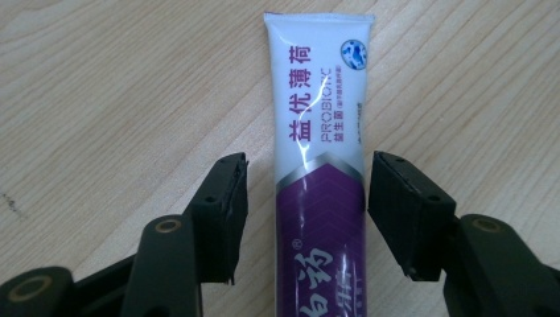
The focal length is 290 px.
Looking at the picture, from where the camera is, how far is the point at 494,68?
12.3cm

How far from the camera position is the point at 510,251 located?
0.191 ft

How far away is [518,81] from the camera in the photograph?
0.400 feet

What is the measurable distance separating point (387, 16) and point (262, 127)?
0.244 ft

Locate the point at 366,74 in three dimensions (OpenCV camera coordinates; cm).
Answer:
(3.5, -3.4, 11.7)

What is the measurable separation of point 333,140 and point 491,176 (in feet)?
0.235

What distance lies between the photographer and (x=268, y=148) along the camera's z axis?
124 mm

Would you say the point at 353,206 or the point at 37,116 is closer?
the point at 353,206

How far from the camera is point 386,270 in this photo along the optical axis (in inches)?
4.64

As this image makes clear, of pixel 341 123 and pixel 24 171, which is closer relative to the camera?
pixel 341 123

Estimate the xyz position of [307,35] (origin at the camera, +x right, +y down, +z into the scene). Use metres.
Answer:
(0.011, -0.050, 0.115)

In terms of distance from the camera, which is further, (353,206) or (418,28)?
(418,28)

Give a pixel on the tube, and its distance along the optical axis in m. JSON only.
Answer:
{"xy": [321, 164], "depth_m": 0.104}

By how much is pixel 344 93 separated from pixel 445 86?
0.049 meters

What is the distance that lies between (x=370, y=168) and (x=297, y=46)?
0.192ft

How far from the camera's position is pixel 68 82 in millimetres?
130

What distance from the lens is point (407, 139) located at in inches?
4.81

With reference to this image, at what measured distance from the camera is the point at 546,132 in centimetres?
12.0
